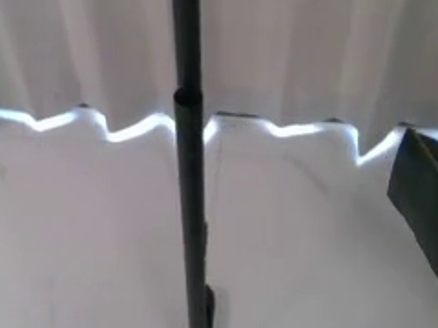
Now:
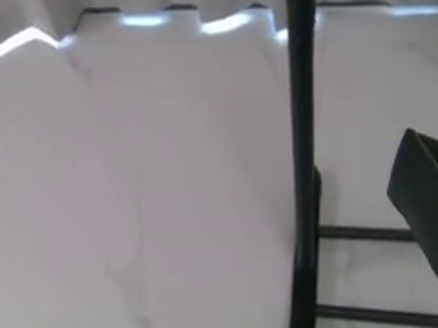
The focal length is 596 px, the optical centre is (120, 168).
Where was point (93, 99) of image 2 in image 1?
[7, 199]
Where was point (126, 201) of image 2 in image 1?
[39, 312]
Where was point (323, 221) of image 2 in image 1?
out of view
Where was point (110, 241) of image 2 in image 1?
out of view
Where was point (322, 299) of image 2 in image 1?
out of view
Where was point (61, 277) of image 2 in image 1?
out of view
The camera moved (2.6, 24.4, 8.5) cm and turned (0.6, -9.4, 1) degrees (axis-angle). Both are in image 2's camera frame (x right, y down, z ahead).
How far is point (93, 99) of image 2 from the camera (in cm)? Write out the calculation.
In image 1: (7, 199)
Lens distortion: small
With the camera's turn undone = (7, 199) rotated by (-0.6, 9.4, -1) degrees = (107, 206)
Disparity in y = 206 - 99 = 107 px
Pixels from centre = 206 - 168 = 38 px
Depth = (focal length * move down - pixels from centre * move ahead) / disparity = (596 * 24.4 - 38 * 8.5) / 107 = (14542.4 - 323) / 107 = 14219.4 / 107 = 132.9 cm
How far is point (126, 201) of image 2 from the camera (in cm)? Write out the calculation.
In image 1: (39, 312)
Lens distortion: small
With the camera's turn undone = (39, 312) rotated by (-0.6, 9.4, -1) degrees = (140, 318)
Disparity in y = 318 - 201 = 117 px
Pixels from centre = 318 - 168 = 150 px
Depth = (focal length * move down - pixels from centre * move ahead) / disparity = (596 * 24.4 - 150 * 8.5) / 117 = (14542.4 - 1275) / 117 = 13267.4 / 117 = 113.4 cm
